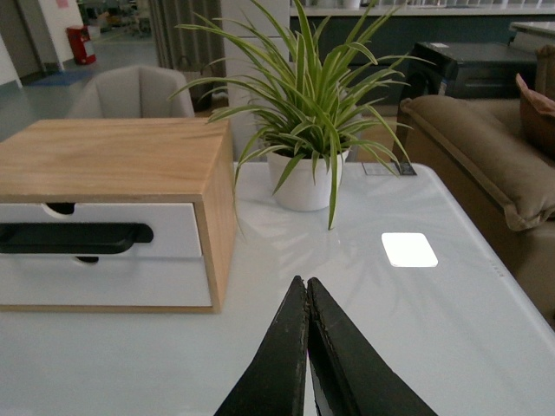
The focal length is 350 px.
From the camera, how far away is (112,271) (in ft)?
1.502

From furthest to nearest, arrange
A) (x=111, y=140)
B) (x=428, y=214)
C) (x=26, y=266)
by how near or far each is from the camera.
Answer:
(x=428, y=214) > (x=111, y=140) > (x=26, y=266)

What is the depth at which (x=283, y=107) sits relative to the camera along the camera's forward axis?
63.2 cm

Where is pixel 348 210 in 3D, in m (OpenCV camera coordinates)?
(0.153, -0.004, 0.753)

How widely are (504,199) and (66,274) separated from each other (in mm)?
1095

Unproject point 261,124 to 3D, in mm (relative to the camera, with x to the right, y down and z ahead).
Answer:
(-31, -167, 657)

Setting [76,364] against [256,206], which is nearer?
[76,364]

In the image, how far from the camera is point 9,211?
0.403m

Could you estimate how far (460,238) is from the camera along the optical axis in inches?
26.50

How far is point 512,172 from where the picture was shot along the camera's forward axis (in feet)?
3.378

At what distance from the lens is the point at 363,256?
0.626 metres

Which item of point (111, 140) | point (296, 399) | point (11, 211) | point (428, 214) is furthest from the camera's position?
point (428, 214)

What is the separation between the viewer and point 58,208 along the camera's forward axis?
41.2cm

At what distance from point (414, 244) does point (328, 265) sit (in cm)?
18.3

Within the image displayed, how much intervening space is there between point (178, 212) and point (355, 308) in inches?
11.91

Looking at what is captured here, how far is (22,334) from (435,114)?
5.217ft

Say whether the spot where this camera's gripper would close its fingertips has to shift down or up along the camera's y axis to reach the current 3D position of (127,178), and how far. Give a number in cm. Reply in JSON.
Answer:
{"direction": "up", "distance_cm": 6.3}

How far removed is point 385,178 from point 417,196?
0.103 meters

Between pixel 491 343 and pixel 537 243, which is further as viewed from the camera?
pixel 537 243

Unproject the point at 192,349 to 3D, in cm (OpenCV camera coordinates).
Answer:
(-11.4, 18.5, 46.2)

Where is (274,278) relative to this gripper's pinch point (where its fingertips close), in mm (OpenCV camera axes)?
(-13, 89, 478)

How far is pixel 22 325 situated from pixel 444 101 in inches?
66.52

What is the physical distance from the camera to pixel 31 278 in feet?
1.537

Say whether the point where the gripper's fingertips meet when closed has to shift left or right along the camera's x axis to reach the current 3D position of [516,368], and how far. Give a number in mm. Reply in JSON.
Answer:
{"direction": "right", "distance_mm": 302}

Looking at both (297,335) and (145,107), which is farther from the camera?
(145,107)

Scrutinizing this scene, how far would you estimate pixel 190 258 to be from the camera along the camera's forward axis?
44.2 cm

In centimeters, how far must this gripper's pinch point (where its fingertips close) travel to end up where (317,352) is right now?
2.2
